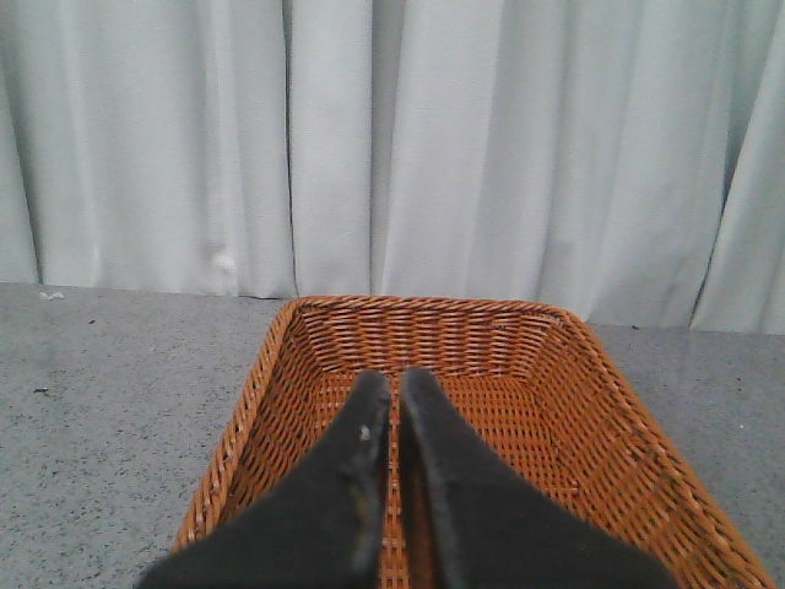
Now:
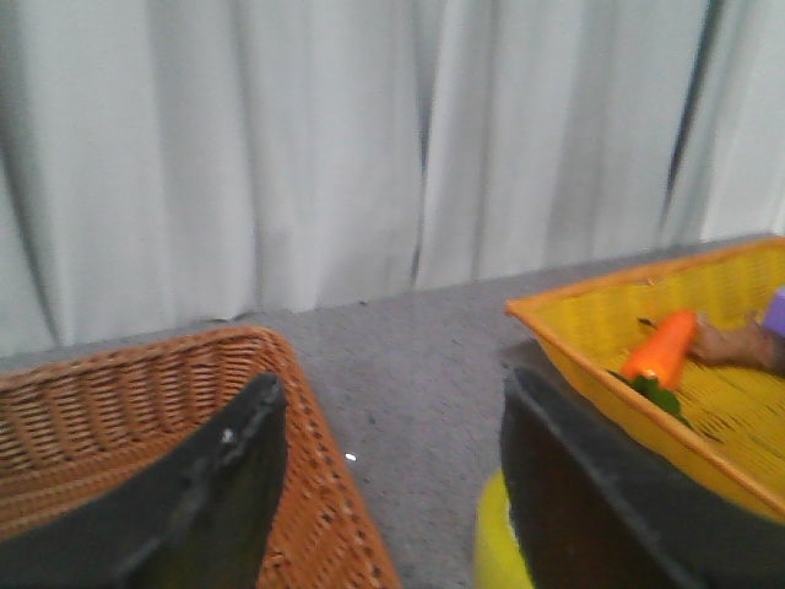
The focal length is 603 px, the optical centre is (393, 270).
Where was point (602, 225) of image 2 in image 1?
out of view
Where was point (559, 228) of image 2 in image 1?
out of view
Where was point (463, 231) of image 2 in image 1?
[757, 275]
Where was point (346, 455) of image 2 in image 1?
hidden
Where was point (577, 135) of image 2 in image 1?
out of view
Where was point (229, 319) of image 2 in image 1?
hidden
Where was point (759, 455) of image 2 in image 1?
out of view
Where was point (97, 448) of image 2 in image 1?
hidden
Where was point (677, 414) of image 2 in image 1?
out of view
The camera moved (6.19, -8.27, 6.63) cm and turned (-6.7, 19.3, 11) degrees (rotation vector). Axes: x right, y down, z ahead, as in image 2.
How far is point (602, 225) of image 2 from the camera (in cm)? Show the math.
In image 1: out of view, so can't triangulate
Estimated depth ≈ 74.7 cm
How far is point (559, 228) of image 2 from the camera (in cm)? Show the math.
In image 1: out of view, so can't triangulate
Estimated depth ≈ 70.1 cm
